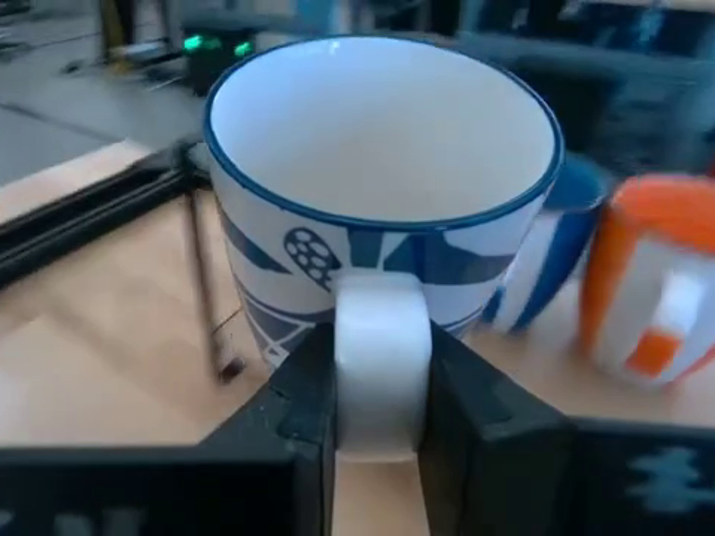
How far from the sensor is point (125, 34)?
354.9 centimetres

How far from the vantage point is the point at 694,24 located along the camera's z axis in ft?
7.15

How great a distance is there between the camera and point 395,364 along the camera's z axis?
0.286 feet

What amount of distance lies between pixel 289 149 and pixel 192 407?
0.24 meters

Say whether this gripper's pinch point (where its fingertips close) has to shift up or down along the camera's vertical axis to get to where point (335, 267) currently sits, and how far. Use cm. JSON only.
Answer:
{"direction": "up", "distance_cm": 1.9}

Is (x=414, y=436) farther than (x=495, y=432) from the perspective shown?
Yes

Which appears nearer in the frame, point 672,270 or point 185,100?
point 672,270

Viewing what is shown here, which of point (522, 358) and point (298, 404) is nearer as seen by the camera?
point (298, 404)

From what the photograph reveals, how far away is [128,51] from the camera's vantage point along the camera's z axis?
3550 mm

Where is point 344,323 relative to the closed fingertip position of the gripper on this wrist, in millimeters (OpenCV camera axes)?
(-3, -8, -20)

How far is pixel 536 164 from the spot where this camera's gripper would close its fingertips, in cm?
6.1

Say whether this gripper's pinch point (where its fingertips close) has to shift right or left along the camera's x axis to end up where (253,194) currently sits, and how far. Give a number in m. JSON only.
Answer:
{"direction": "left", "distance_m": 0.022}

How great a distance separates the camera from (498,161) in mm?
132

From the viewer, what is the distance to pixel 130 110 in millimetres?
2923

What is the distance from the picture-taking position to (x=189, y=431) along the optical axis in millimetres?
306

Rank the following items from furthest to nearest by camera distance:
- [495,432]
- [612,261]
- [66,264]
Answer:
[66,264] > [612,261] > [495,432]

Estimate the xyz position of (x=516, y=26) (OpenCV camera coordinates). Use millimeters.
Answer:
(752, -1159, 2377)

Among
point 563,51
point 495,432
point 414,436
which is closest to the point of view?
point 495,432

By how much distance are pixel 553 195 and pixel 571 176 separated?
1.7cm

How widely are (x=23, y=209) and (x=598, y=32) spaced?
99.94 inches

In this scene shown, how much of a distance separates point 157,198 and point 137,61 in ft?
12.25

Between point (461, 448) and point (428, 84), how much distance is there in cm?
11.4

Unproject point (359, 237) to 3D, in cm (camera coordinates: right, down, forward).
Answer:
(0.0, -0.6, 9.5)

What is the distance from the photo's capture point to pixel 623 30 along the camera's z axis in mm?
2272

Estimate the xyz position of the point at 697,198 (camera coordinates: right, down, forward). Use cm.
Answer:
(19.9, -4.1, 30.0)

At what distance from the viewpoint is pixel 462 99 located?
0.14 metres

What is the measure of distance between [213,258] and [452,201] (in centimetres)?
35.0
